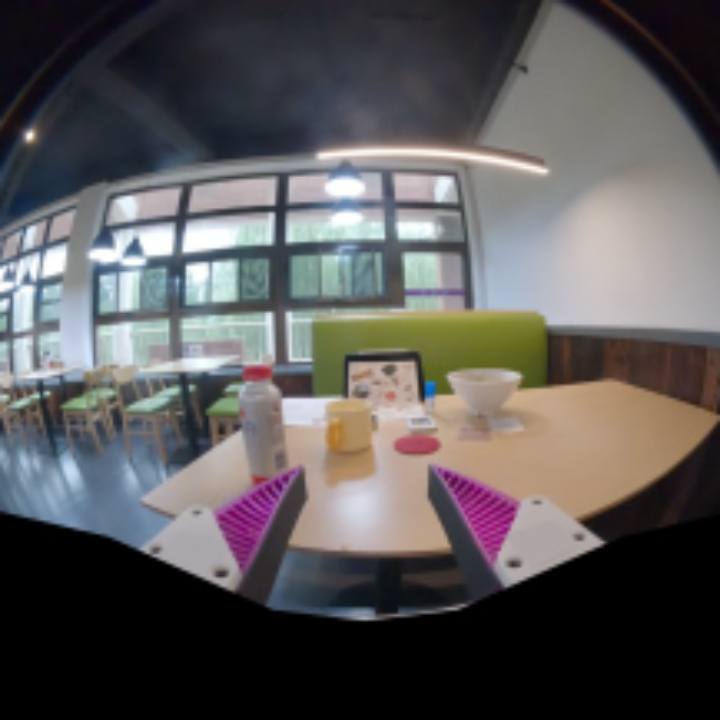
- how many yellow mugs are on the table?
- there is one yellow mug.
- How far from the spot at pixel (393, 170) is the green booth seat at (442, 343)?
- 9.4 feet.
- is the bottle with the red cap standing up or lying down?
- standing upright
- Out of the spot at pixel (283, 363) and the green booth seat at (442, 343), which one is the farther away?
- The spot at pixel (283, 363).
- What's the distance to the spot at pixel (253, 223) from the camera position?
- 9.9 feet.
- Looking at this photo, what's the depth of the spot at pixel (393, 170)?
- 10.1 feet.
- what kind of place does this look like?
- a cafe or restaurant dining area
